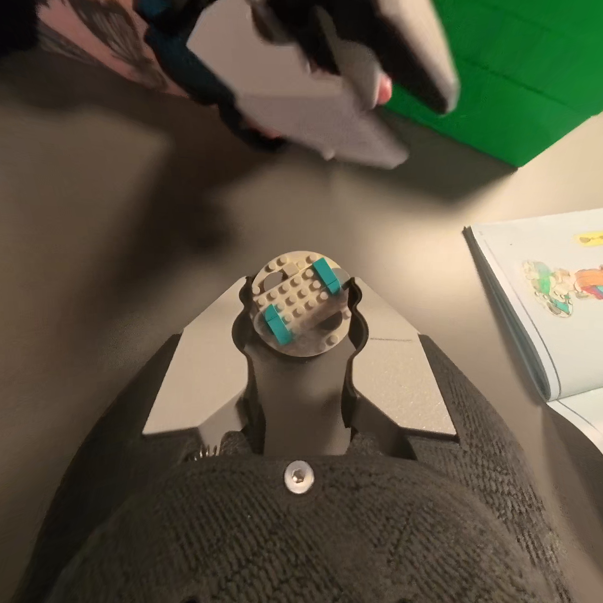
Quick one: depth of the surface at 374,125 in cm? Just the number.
7.6

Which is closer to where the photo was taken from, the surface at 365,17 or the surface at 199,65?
surface at 365,17

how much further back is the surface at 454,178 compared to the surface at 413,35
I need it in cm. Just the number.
13.9

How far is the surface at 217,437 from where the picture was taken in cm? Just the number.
6.6

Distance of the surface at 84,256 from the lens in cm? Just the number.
15.3

